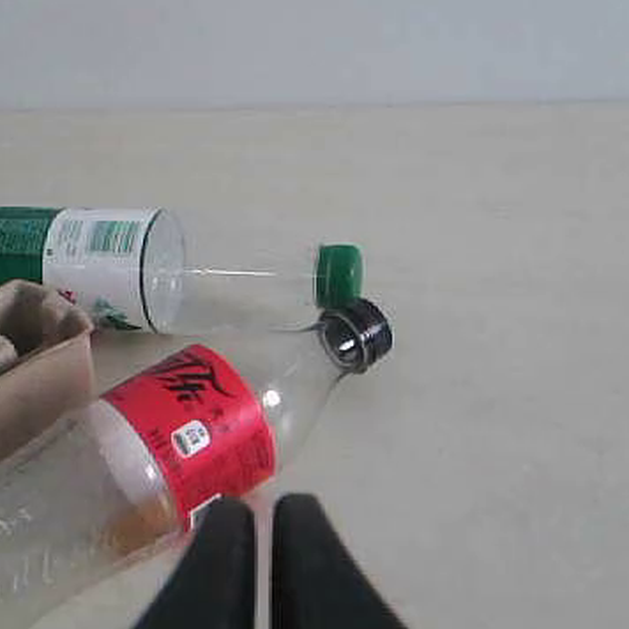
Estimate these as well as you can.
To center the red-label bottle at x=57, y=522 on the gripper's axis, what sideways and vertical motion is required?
Left 70 mm, then down 100 mm.
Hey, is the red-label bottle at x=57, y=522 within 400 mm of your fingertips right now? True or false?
True.
